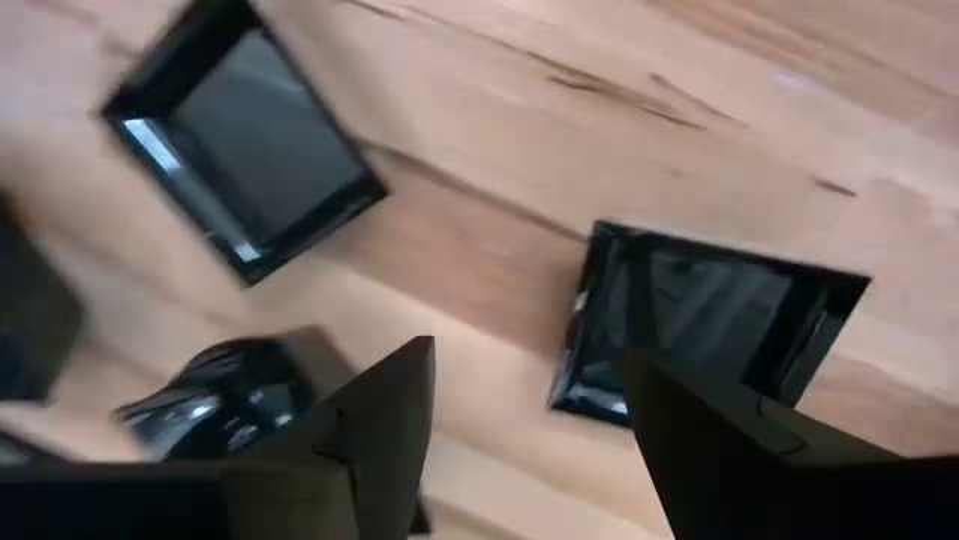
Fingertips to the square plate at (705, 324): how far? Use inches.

2.3

